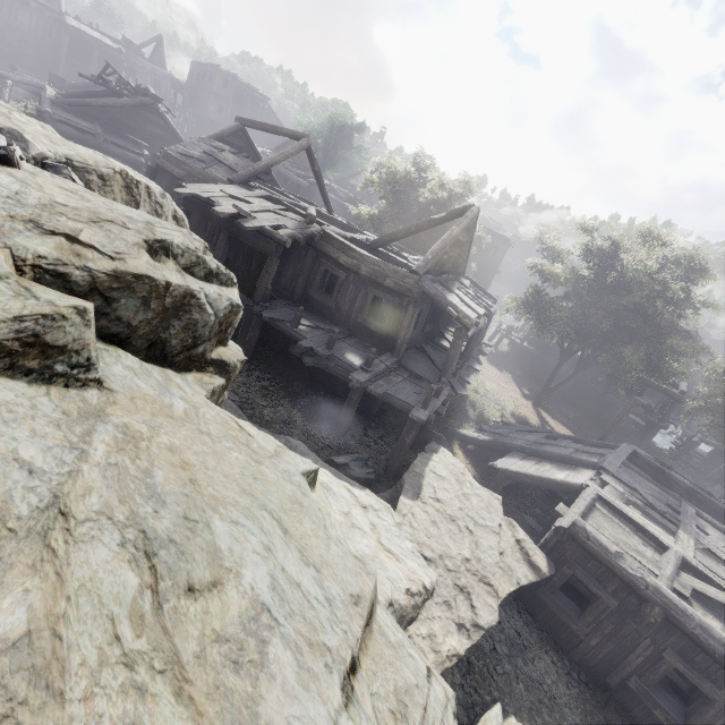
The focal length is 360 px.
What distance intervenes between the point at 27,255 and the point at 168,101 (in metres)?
53.7

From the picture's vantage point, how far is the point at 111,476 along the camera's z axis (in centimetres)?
176

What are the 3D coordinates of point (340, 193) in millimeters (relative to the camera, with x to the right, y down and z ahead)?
(-2243, -17198, 36812)

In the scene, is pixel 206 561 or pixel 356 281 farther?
pixel 356 281

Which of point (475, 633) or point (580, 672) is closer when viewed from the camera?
point (475, 633)

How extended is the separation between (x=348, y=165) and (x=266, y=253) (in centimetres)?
4406

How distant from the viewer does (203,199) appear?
12828mm

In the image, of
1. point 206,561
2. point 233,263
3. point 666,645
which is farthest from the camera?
point 233,263

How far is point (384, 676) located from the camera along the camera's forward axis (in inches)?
89.3

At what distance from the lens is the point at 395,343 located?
44.3 ft

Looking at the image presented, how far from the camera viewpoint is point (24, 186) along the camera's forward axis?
13.2ft

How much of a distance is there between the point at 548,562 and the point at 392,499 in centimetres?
434

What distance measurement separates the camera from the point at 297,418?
41.0 feet

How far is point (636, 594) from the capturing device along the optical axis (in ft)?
27.6

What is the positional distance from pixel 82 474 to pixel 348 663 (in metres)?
1.52

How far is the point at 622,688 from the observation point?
8.53 meters

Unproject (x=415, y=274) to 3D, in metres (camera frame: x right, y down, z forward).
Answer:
(1.87, -3.12, 12.88)

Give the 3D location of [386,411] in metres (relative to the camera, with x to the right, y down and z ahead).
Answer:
(1.05, 2.12, 15.56)

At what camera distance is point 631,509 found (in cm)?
1082

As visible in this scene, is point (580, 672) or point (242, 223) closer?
point (580, 672)

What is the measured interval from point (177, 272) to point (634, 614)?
11.7 m

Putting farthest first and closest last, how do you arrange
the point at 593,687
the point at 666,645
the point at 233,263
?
1. the point at 233,263
2. the point at 593,687
3. the point at 666,645

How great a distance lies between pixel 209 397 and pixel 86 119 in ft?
83.9
